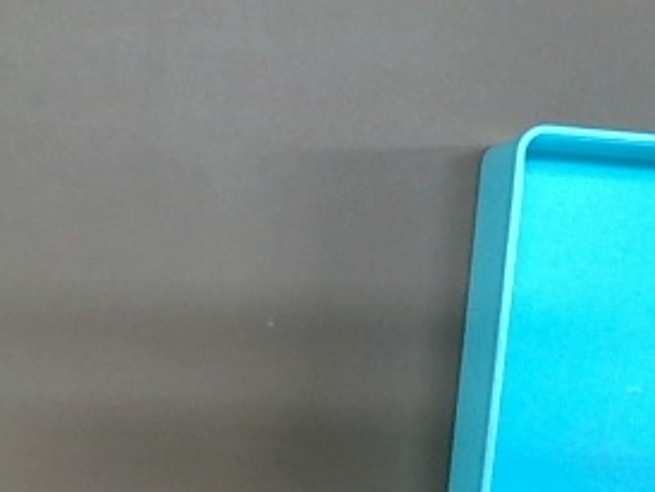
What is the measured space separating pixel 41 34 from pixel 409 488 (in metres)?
0.371

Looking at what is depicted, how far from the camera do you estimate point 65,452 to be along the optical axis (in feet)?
1.909

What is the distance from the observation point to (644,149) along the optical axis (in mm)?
541

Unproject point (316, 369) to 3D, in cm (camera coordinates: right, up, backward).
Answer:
(-0.8, -7.8, -59.4)

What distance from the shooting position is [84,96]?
0.561m

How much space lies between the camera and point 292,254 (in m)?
0.585

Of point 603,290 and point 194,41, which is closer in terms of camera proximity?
point 194,41

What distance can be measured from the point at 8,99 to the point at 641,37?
394 millimetres

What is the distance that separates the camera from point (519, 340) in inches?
23.78

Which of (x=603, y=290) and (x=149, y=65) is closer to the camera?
(x=149, y=65)

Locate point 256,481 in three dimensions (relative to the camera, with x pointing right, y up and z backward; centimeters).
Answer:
(-4.6, -15.2, -59.7)

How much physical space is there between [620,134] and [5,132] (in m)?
0.355

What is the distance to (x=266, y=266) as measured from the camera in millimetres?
584

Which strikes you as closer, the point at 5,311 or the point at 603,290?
the point at 5,311

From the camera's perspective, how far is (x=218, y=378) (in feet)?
1.928

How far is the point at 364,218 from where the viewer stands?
23.12 inches

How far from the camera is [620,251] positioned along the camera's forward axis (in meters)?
0.605

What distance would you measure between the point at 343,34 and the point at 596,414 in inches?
11.41

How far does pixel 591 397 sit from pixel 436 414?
9.9 centimetres

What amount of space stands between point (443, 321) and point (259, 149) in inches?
6.27

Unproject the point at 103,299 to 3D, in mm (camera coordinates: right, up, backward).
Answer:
(-142, -34, -575)
